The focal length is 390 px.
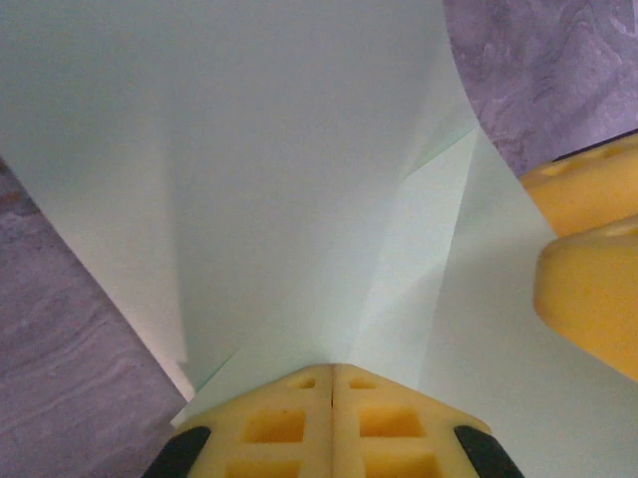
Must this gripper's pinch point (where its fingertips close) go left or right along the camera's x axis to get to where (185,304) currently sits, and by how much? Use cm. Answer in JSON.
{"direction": "left", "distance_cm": 2.5}

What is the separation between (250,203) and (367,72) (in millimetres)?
40

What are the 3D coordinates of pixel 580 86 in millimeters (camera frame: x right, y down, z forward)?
(108, -64, 162)

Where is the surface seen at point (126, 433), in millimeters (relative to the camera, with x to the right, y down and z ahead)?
(-33, 33, 65)

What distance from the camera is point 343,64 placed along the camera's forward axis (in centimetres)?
8.0

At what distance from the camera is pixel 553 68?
142 mm

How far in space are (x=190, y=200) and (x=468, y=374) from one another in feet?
0.32

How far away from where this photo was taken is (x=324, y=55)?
7.7 centimetres

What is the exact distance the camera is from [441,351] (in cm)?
11.7

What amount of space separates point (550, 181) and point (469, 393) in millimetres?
65

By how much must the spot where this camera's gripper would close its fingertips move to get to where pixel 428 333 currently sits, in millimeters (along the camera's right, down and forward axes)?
(30, -7, 23)

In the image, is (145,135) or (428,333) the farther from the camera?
(428,333)

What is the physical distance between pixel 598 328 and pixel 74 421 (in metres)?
0.09

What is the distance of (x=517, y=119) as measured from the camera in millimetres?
132

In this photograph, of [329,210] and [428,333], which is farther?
[428,333]

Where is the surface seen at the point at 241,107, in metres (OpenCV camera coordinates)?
(-0.014, -0.023, 0.068)

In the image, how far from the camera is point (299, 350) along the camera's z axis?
3.41 inches

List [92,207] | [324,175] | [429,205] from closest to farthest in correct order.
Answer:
[92,207], [324,175], [429,205]

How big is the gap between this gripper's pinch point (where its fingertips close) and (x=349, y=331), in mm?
14

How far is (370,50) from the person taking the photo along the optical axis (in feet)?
0.28

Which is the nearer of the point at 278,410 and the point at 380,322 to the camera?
the point at 278,410

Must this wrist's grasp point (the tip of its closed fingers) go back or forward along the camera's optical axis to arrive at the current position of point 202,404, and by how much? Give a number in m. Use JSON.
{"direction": "back", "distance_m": 0.019}

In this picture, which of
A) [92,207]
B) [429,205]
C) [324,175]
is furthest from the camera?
[429,205]

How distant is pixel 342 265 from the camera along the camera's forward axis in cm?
9.0

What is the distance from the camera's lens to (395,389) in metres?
0.07

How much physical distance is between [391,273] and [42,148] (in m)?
0.08

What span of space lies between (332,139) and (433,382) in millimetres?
78
